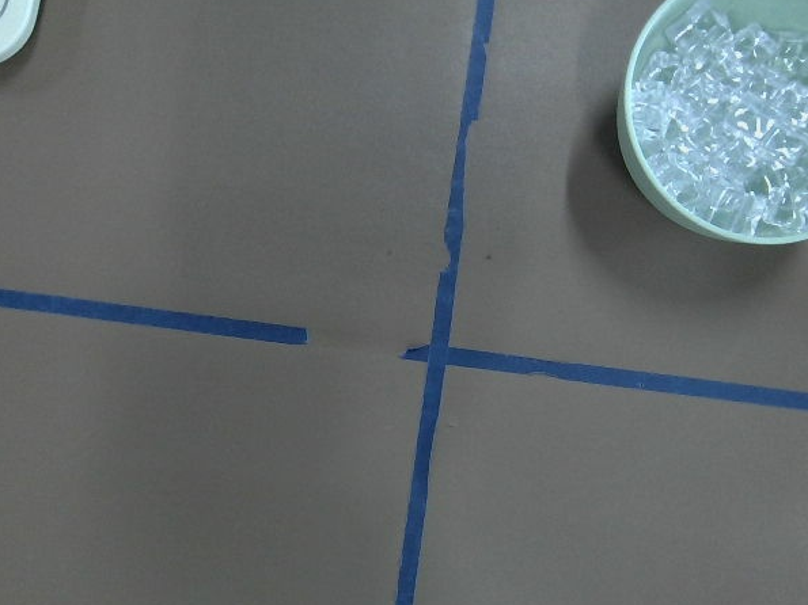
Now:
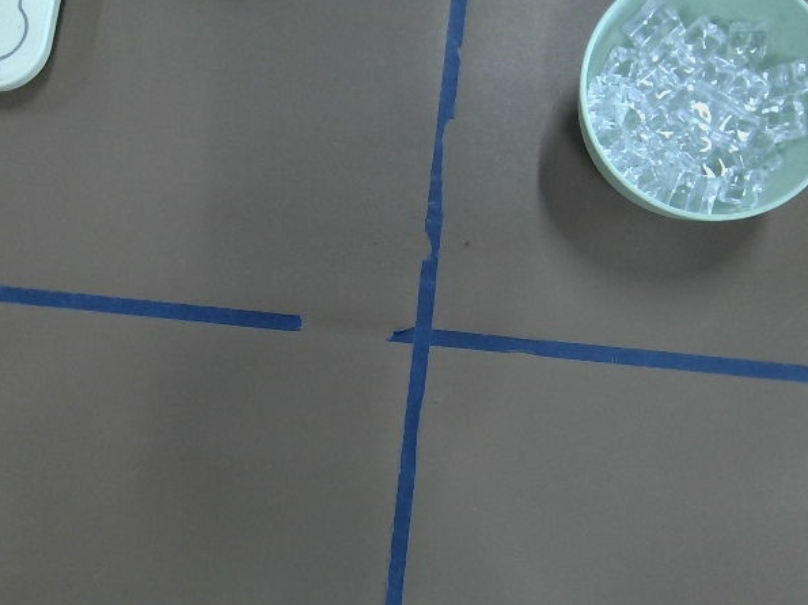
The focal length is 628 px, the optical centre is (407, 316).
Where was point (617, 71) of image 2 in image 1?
[657, 77]
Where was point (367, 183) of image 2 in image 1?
[382, 187]
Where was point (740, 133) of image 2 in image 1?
[787, 150]
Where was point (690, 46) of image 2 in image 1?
[739, 54]
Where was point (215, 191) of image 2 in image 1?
[215, 189]
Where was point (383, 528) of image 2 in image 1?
[390, 561]
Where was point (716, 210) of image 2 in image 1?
[759, 232]
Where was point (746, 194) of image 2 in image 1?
[794, 216]
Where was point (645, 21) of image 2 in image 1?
[690, 25]
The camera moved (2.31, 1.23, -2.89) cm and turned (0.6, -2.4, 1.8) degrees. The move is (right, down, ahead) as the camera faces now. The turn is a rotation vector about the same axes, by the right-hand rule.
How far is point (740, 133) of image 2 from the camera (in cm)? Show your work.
In image 1: (787, 150)
Lens distortion: small
With the camera's turn undone = (787, 150) rotated by (-0.6, 2.4, -1.8) degrees = (817, 140)
Disparity in x = 817 − 740 = 77 px
Pixels from centre = 817 − 407 = 410 px
Depth = (focal length × move right − pixels from centre × move ahead) / disparity = (628 × 2.31 − 410 × (-2.89)) / 77 = (1450.68 − (-1184.9)) / 77 = 2635.58 / 77 = 34.2 cm
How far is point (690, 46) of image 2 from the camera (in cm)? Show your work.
In image 1: (739, 54)
Lens distortion: small
With the camera's turn undone = (739, 54) rotated by (-0.6, 2.4, -1.8) degrees = (763, 45)
Disparity in x = 763 − 690 = 73 px
Pixels from centre = 763 − 407 = 356 px
Depth = (focal length × move right − pixels from centre × move ahead) / disparity = (628 × 2.31 − 356 × (-2.89)) / 73 = (1450.68 − (-1028.84)) / 73 = 2479.52 / 73 = 34.0 cm
